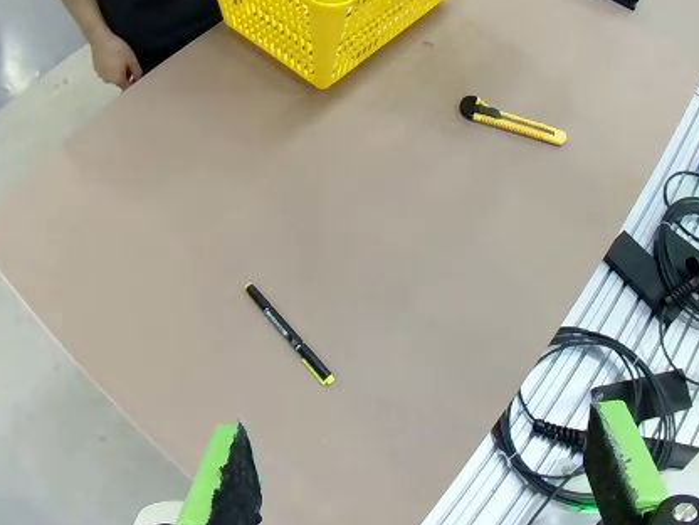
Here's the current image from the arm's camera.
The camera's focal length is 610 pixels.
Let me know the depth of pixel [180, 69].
I'd estimate 75.4 centimeters.
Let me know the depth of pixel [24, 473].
I'd estimate 133.0 centimeters.
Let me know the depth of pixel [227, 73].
I'd estimate 75.7 centimeters.
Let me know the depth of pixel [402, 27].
I'd estimate 79.0 centimeters.
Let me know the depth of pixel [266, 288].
I'd estimate 63.7 centimeters.
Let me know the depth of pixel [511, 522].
I'd estimate 68.1 centimeters.
